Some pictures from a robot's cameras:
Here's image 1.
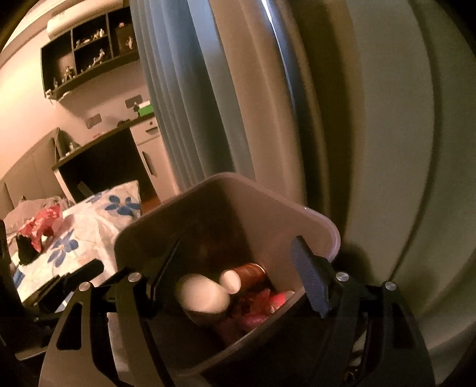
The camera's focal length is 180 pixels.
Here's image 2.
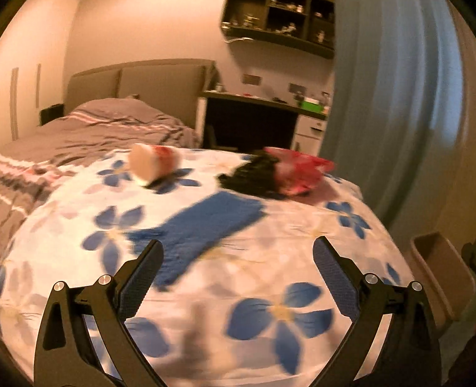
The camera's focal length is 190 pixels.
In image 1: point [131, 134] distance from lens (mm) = 1185
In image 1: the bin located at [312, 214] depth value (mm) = 204
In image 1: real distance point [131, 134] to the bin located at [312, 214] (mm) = 1417
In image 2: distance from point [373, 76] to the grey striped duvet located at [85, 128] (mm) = 1935
